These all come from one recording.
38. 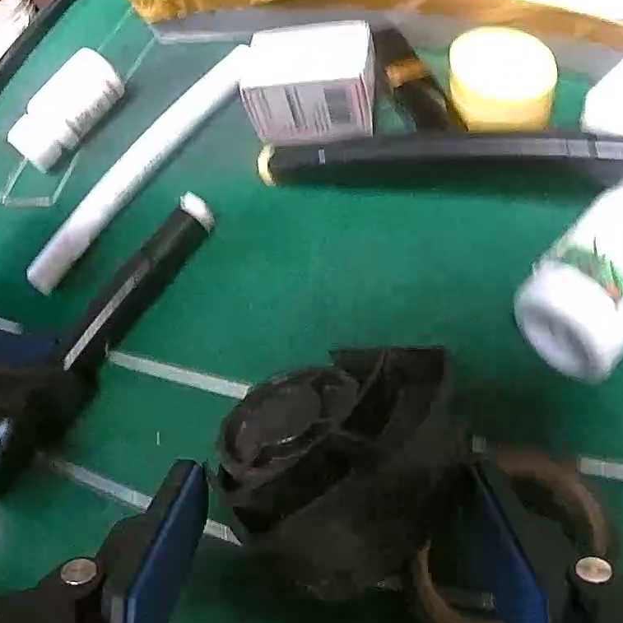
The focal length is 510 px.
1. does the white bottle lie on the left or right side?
right
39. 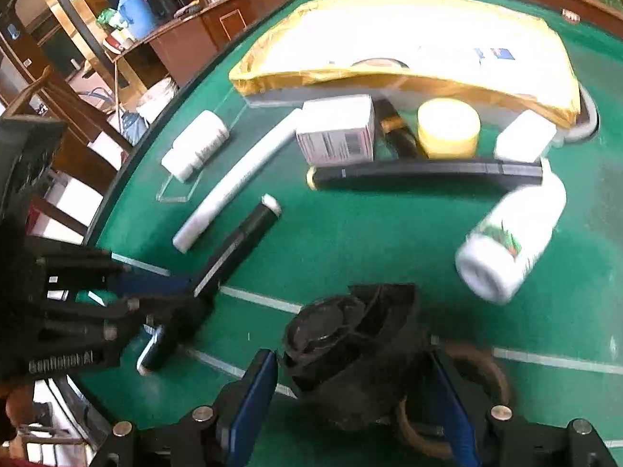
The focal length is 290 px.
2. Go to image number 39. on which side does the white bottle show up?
right
